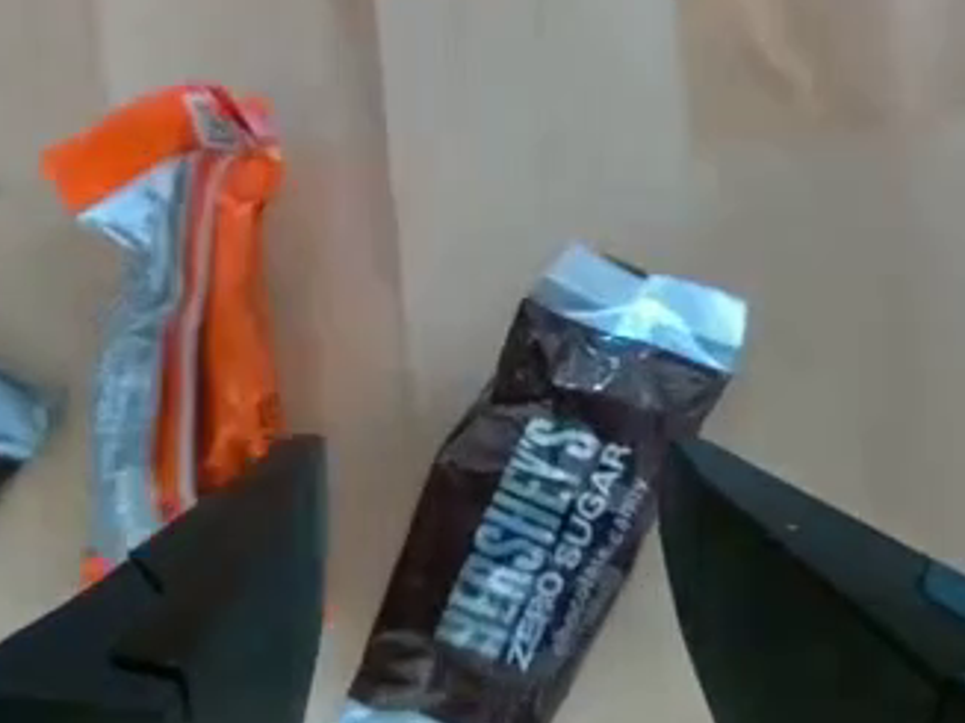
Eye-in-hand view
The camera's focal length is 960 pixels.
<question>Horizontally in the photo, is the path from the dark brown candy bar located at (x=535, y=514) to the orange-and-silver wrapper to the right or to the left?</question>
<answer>left</answer>
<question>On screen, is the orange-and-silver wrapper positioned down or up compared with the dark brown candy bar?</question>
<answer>up</answer>
